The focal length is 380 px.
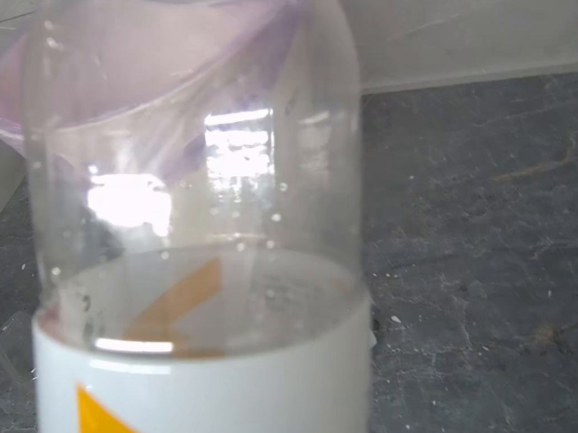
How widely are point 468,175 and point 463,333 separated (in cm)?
18.5

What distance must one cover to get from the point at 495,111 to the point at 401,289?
27.2 centimetres

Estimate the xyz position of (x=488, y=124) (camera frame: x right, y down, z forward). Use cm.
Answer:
(24.3, -11.1, 53.3)

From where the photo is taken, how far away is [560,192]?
1.513 ft

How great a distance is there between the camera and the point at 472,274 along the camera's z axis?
427 millimetres

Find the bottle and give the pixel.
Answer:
[198, 276]

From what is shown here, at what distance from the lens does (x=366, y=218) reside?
0.49 meters

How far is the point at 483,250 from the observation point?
439mm

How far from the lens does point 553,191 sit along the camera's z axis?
0.46 metres

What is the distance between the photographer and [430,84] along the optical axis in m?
0.60

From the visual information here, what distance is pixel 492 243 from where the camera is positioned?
443 millimetres

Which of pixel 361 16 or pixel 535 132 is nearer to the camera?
pixel 535 132

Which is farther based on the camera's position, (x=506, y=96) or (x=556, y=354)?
(x=506, y=96)

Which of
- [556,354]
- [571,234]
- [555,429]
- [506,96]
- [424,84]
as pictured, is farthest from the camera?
[424,84]

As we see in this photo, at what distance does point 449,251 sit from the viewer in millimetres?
446

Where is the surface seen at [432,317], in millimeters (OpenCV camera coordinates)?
(135, 92, 410)

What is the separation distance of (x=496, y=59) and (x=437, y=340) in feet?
1.30

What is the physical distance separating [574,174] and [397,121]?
199 mm
